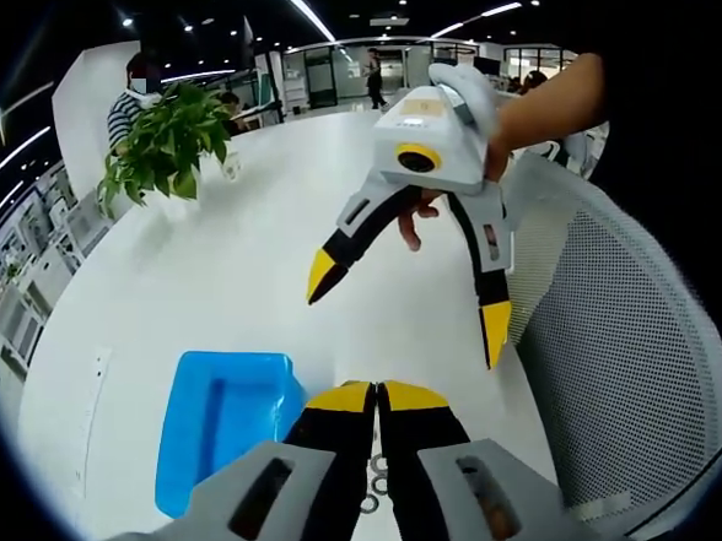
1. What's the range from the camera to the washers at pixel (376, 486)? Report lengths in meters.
I'd estimate 0.153 m.
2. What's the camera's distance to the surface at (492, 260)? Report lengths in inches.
About 6.3 in.
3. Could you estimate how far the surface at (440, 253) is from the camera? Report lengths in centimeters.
It's about 35.0 cm away.
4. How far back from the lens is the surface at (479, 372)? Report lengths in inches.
Maybe 8.5 in.
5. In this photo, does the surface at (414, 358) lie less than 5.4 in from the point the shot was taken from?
No
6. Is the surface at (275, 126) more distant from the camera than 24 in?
Yes
